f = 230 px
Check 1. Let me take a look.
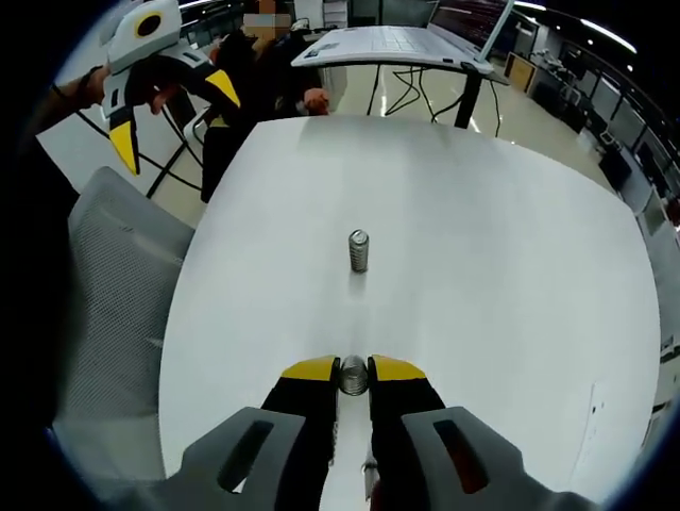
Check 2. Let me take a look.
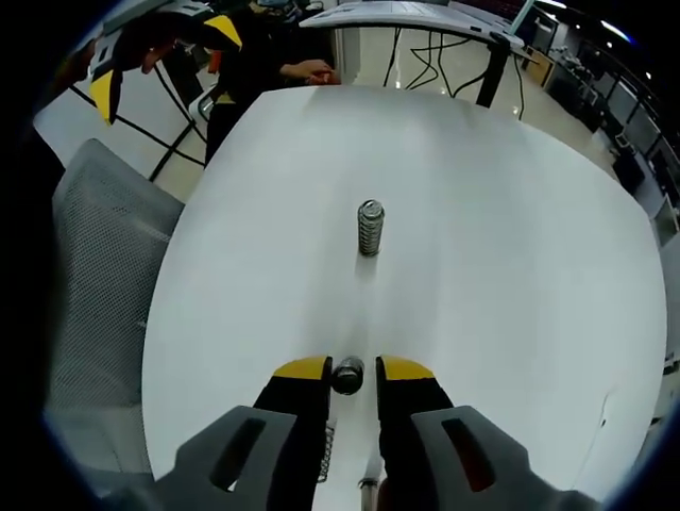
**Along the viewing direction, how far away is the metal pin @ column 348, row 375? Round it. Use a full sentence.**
In camera coordinates, the metal pin @ column 348, row 375 has a depth of 4 inches.

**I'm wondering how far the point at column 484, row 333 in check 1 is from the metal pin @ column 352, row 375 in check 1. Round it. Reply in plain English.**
Straight-line distance, the metal pin @ column 352, row 375 in check 1 to the point at column 484, row 333 in check 1: 6 inches.

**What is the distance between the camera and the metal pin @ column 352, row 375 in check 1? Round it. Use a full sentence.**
The distance from the camera to the metal pin @ column 352, row 375 in check 1 is 4 inches.

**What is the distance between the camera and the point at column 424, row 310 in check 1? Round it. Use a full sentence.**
Looking through the camera, the point at column 424, row 310 in check 1 is about 8 inches away.

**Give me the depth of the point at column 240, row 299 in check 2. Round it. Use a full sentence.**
The point at column 240, row 299 in check 2 lies at roughly 7 inches from the camera.

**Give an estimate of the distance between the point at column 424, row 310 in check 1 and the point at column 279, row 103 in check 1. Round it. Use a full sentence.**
As the crow flies, the point at column 424, row 310 in check 1 to the point at column 279, row 103 in check 1 is 35 inches.

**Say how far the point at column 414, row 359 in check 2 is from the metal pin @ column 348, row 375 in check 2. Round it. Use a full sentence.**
The segment joining the point at column 414, row 359 in check 2 and the metal pin @ column 348, row 375 in check 2 has a length of 3 inches.

